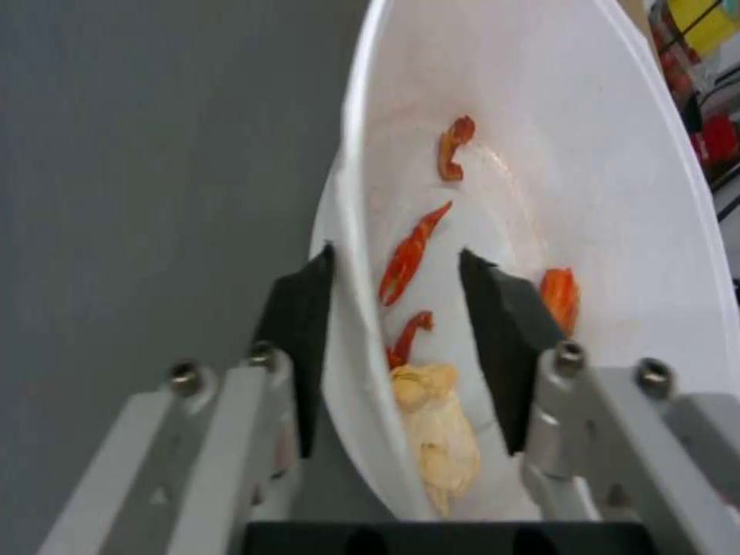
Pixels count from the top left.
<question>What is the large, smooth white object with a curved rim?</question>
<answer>It is an open container resembling a bowl or tub.</answer>
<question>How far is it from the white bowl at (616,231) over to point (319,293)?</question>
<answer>21.0 centimetres</answer>
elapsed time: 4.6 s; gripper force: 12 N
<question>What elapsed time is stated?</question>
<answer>4.6 s</answer>
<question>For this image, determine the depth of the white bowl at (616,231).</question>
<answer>23.1 centimetres</answer>
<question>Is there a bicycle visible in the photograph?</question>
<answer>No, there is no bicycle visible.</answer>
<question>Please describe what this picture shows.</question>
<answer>A two-fingered gripper with dark fingertips is positioned at the edge of a white container holding several red and orange pieces and a pale yellow item, beside a plain grey surface.</answer>
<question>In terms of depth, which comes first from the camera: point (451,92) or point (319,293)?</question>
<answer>Point (319,293)</answer>
